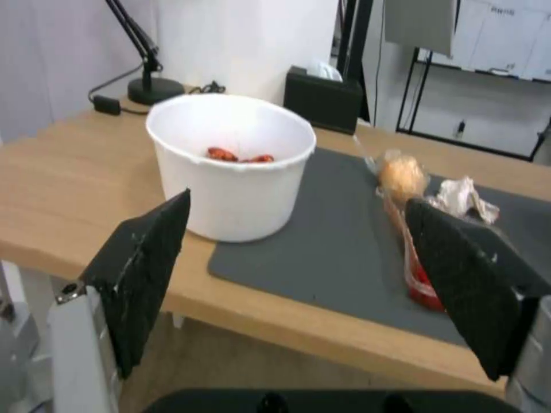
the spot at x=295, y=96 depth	73.9cm
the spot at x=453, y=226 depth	9.7cm
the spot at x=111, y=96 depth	90.3cm
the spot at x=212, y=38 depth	84.9cm
